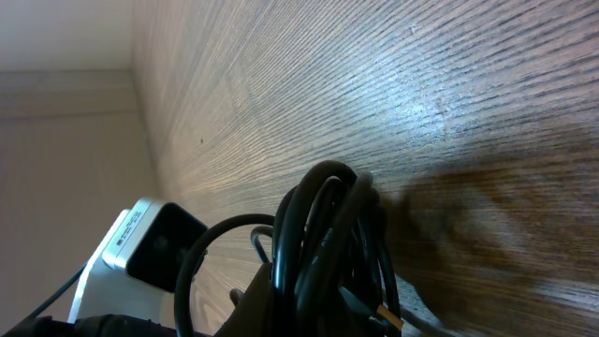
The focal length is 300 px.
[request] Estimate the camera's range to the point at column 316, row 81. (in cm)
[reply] 17.4cm
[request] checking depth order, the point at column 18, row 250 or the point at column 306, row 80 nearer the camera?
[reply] the point at column 306, row 80
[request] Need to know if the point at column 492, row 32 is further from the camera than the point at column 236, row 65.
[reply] no
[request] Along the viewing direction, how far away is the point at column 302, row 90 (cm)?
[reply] 18.6cm
